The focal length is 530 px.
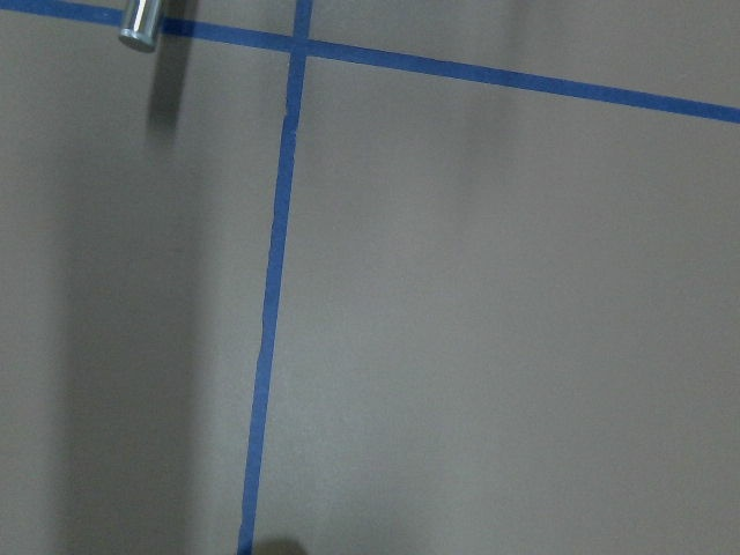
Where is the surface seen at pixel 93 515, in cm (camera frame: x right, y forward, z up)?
(-18.7, 35.8, -16.1)

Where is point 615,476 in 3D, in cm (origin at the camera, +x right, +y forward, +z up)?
(18.0, 39.3, -14.8)

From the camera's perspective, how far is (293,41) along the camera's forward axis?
0.338 metres

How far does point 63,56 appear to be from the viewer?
0.326m

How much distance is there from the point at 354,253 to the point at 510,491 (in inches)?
8.13

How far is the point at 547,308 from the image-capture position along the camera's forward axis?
374 millimetres

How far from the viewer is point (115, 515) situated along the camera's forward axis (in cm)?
35.9

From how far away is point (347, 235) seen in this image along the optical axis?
0.355 metres

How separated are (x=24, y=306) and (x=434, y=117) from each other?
11.43 inches

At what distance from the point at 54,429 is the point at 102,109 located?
209mm

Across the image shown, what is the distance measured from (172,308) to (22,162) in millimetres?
127

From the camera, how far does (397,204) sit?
1.169ft

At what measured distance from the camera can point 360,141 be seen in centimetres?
34.9

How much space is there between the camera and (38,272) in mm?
338

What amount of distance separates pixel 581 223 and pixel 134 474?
0.348m

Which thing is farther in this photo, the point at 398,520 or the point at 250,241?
the point at 398,520

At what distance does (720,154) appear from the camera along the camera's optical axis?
0.375 metres

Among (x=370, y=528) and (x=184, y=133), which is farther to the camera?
(x=370, y=528)

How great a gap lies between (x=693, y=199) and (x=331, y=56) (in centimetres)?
26.9

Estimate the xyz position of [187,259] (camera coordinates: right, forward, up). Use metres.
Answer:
(-0.119, 0.347, 0.010)

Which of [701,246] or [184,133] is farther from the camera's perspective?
[701,246]
